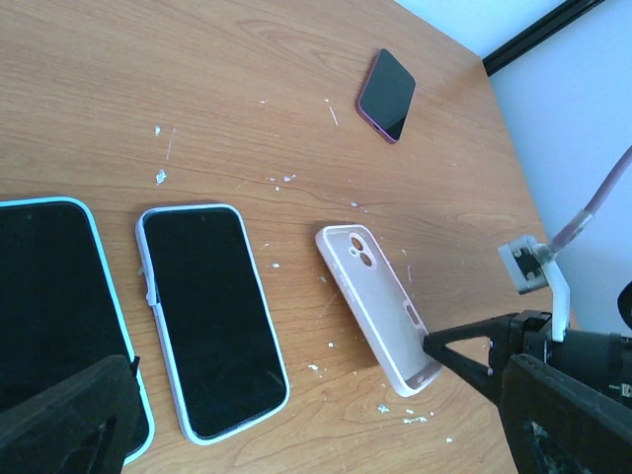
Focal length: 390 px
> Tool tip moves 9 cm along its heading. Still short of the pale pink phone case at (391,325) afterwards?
yes
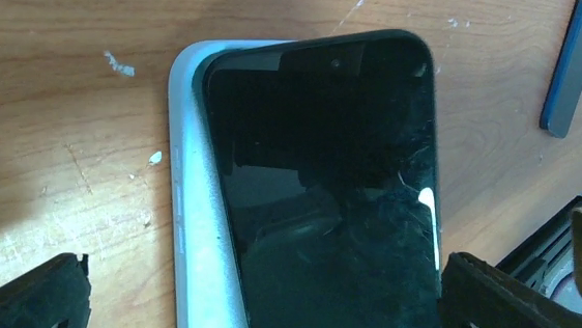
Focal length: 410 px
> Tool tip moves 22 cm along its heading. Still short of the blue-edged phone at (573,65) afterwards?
yes
